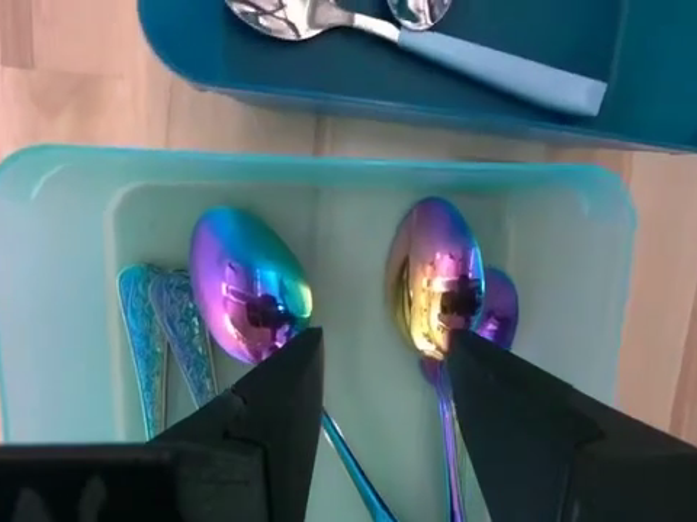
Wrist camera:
What's the camera's distance to point <601, 108> in cm? A rough figure will do. Answer: 20cm
Depth to point <221, 431>, please. Measure in cm. A rough figure will do. Answer: 6cm
For the log: distance between point <314, 41> and point <221, 431> in cm? A rough figure will do. Answer: 16cm
